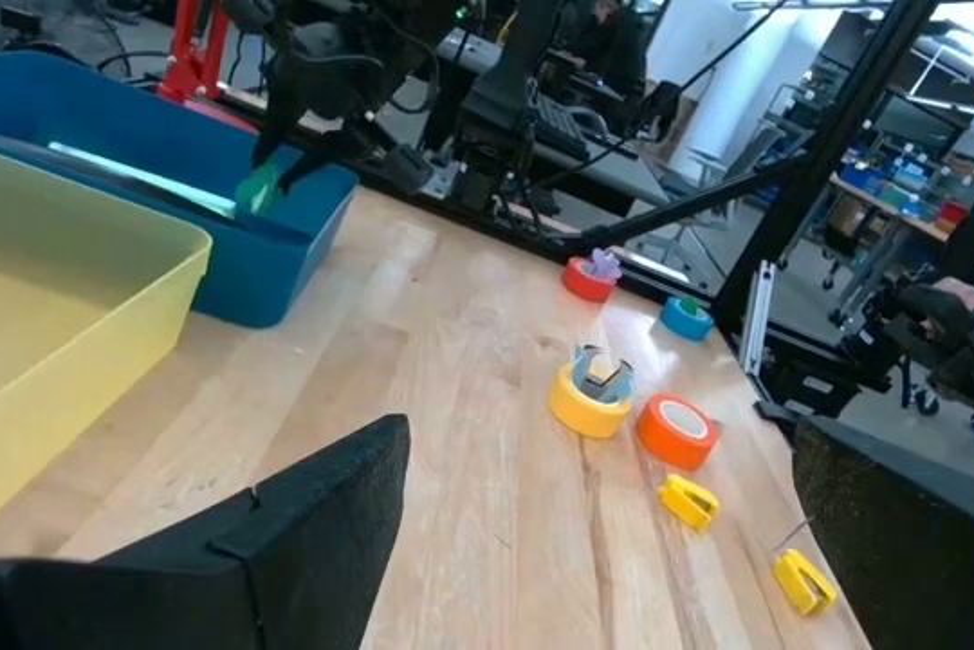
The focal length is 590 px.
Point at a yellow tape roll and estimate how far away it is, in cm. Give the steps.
Pixel: (596, 417)
Opposite edges: (554, 385), (619, 426)
Span in the image = sqrt((619 - 554)^2 + (426 - 385)^2) = 77 px
Physical span ≈ 5.8 cm
Depth = focal length * physical span / span in the image = 590 * 5.8 / 77 = 44.4 cm
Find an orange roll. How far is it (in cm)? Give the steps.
Pixel: (675, 427)
Opposite edges: (644, 410), (707, 452)
Span in the image = sqrt((707 - 644)^2 + (452 - 410)^2) = 76 px
Physical span ≈ 5.7 cm
Depth = focal length * physical span / span in the image = 590 * 5.7 / 76 = 44.2 cm
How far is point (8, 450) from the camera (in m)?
0.210
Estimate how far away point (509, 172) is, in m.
0.720
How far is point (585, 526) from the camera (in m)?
0.351
